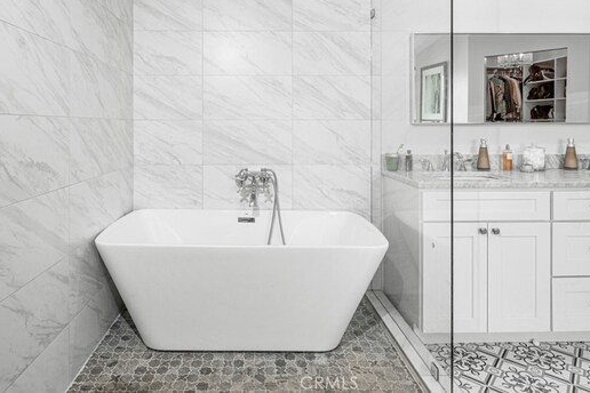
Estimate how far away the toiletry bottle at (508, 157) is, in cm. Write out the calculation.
Endpoints: (507, 144), (507, 171)
Real span ≈ 17.4 cm
Span in pixels = 171 − 144 = 27 px
Focal length ≈ 400 px
Distance from the camera = focal length × real span / span in pixels = 400 × 17.4 / 27 = 257.8 cm
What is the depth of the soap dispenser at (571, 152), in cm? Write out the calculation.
Endpoints: (571, 138), (570, 170)
Real span ≈ 19.9 cm
Span in pixels = √((571 − 570)² + (170 − 138)²) = 32 px
Distance from the camera = focal length × real span / span in pixels = 400 × 19.9 / 32 = 248.7 cm
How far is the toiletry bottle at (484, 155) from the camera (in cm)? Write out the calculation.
Endpoints: (481, 138), (483, 171)
Real span ≈ 21.1 cm
Span in pixels = √((483 − 481)² + (171 − 138)²) = 33 px
Distance from the camera = focal length × real span / span in pixels = 400 × 21.1 / 33 = 255.8 cm
